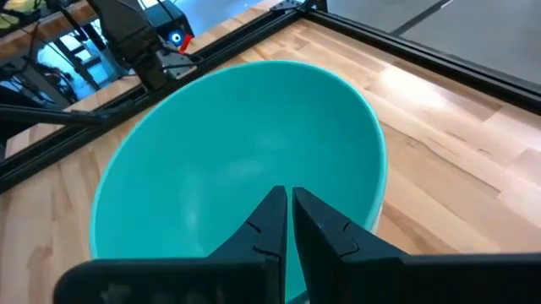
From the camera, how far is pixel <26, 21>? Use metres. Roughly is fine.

1.19 m

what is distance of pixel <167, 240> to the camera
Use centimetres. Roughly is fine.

17 cm

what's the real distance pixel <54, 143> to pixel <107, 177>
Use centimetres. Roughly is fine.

53 cm

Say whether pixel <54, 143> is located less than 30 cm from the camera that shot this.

No

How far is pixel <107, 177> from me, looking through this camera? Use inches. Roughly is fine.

6 in

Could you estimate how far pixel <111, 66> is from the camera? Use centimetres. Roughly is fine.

226 cm

